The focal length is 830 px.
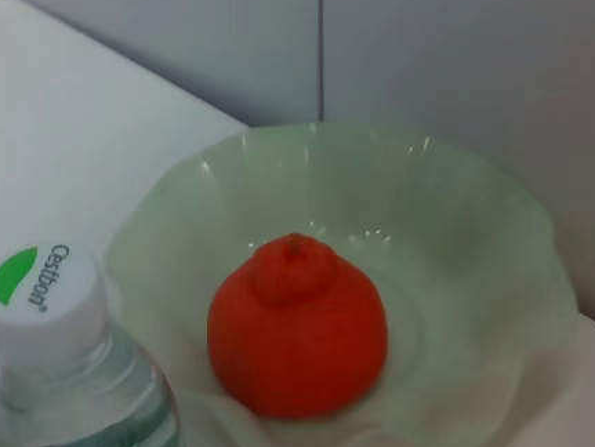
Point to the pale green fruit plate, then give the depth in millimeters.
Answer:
(510,218), 439 millimeters

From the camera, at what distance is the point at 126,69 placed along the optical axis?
646mm

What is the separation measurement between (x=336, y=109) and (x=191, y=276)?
0.158 metres

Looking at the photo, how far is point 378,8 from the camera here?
0.457 metres

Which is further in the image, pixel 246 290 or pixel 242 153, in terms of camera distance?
pixel 242 153

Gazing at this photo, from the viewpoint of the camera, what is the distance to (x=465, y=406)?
392mm

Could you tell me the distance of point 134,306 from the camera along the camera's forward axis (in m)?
0.412

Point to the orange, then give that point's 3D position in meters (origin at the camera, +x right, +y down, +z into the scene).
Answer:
(297, 326), at (0.000, 0.045, 0.367)

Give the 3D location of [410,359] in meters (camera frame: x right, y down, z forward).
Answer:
(0.056, 0.067, 0.420)

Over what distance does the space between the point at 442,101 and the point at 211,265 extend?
0.156m

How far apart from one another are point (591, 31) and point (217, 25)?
0.871ft

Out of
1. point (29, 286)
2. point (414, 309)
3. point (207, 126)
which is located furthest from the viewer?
point (207, 126)

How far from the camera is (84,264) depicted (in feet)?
0.776

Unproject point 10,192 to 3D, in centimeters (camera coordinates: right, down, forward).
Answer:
(-18.6, -2.0, 53.7)

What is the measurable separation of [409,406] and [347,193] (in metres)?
0.133

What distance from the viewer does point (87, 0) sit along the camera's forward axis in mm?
661

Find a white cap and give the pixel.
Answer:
(44, 287)

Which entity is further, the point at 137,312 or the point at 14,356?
the point at 137,312

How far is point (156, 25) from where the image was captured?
0.613 metres

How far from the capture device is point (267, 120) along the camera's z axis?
58.3 centimetres
